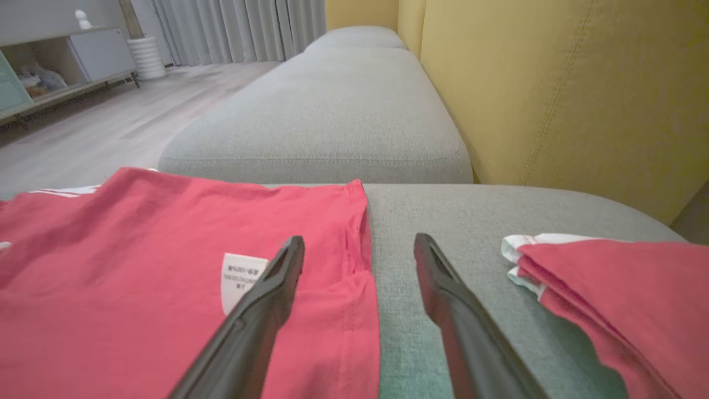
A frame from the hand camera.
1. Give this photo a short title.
Gripper above clothes on a sofa
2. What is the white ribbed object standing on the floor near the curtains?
It is a plant pot with a trunk rising from it.
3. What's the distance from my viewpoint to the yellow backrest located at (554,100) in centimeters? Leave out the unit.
33.1
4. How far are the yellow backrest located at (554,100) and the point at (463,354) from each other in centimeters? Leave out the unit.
39.1
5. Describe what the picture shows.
Two dark gripper fingers reach over a grey and yellow sofa with red fabric items lying on it, and a cabinet, a potted plant and curtains are in the background.
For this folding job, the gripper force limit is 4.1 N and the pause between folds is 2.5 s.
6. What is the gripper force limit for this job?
The gripper force limit is 4.1 N.
